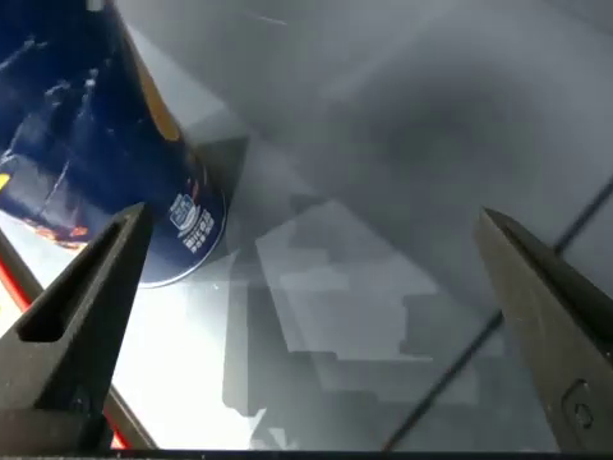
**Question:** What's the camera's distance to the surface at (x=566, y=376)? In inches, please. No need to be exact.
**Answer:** 3 inches

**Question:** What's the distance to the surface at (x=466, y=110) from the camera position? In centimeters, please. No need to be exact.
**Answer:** 23 centimeters

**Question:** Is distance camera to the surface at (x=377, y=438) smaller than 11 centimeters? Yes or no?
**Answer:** no

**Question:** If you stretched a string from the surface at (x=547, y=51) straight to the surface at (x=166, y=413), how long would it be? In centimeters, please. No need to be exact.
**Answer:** 27 centimeters

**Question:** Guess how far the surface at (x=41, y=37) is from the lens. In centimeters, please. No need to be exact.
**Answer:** 8 centimeters

